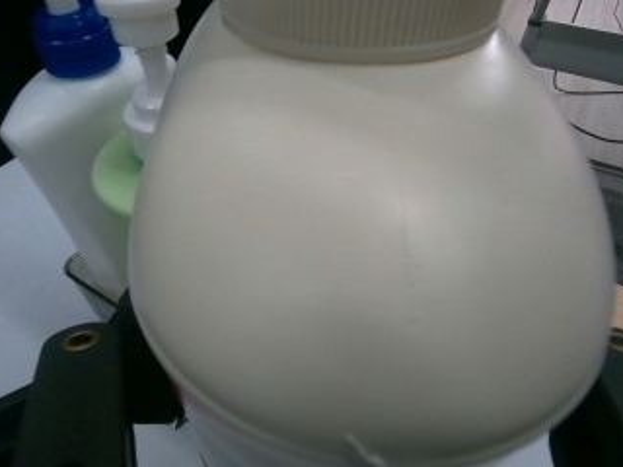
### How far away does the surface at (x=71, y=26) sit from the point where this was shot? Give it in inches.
Approximately 7.4 in.

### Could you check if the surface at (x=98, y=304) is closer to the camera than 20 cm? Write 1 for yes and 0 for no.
0

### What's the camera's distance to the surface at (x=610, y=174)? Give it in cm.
Around 146.7 cm.

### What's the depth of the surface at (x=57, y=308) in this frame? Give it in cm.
That's 34.5 cm.

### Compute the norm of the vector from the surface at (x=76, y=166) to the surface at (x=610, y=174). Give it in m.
Close to 1.683 m.

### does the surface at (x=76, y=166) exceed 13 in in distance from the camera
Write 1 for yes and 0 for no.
0

